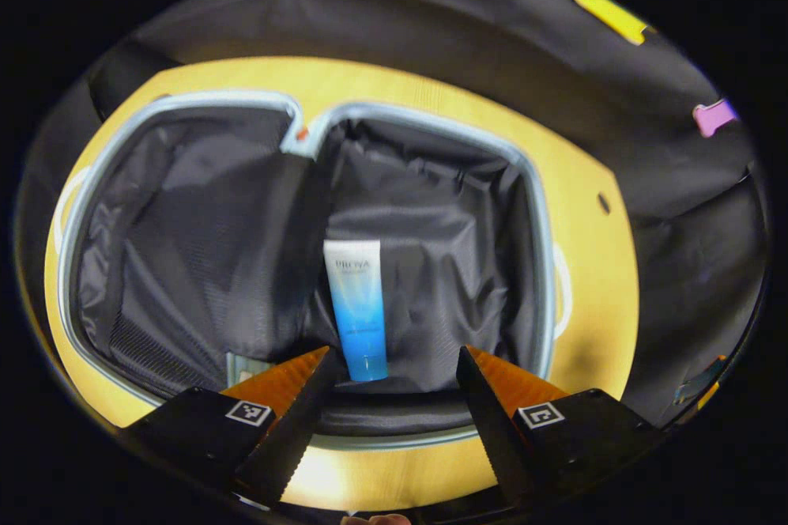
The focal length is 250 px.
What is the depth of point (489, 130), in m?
0.334
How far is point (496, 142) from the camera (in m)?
0.228
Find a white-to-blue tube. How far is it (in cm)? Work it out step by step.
Location: (352, 256)
Opposite edges: (334, 311), (383, 308)
Span in pixels = √((383 − 334)² + (311 − 308)²) = 49 px
Real span ≈ 3.8 cm
Depth = focal length × real span / span in pixels = 250 × 3.8 / 49 = 19.4 cm
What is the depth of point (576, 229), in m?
0.346
